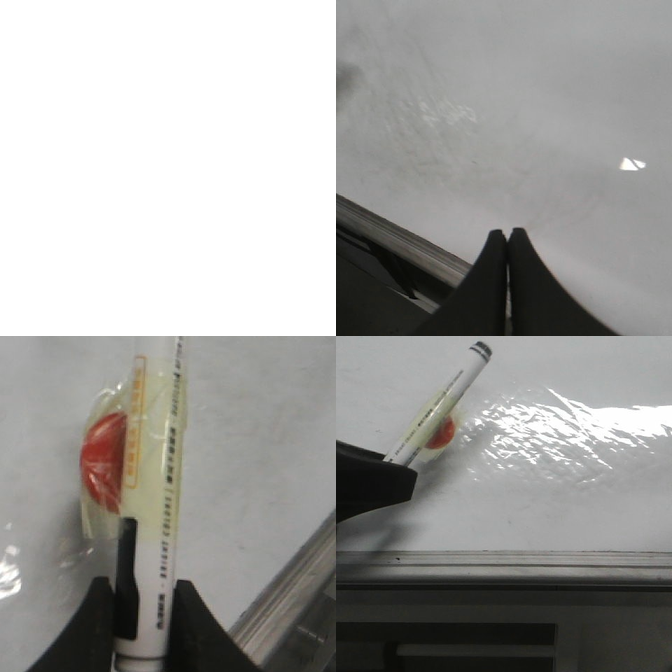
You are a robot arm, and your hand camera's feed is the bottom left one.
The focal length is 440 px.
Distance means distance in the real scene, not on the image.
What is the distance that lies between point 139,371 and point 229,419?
104mm

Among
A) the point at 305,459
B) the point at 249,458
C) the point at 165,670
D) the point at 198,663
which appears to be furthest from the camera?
the point at 305,459

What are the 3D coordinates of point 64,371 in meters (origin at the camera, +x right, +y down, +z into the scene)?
(-0.039, -0.050, 0.164)

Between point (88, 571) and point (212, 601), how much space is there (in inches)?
2.17

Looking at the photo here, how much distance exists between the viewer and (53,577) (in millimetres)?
148

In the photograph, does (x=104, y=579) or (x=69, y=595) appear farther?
(x=69, y=595)

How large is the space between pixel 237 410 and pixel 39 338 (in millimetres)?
96

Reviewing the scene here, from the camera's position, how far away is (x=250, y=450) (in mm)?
210

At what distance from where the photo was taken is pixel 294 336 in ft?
0.80

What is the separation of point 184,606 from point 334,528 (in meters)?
0.15

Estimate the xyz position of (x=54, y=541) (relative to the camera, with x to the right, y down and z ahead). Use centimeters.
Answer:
(-3.9, 1.3, 15.1)

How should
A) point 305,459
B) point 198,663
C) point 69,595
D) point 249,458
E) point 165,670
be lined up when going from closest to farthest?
point 198,663 → point 165,670 → point 69,595 → point 249,458 → point 305,459

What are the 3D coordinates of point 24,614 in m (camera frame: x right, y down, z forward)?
(-0.046, 0.035, 0.141)

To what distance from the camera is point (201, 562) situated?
0.601ft

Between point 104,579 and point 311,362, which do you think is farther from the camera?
point 311,362

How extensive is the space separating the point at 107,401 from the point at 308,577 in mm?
135

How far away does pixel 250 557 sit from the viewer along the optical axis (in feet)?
0.65

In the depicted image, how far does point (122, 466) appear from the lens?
116 mm

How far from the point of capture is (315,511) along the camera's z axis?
0.23 m

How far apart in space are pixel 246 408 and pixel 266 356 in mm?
36

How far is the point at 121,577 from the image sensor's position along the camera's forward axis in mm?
107

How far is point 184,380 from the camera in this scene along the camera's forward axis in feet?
0.37

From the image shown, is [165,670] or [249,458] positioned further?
[249,458]
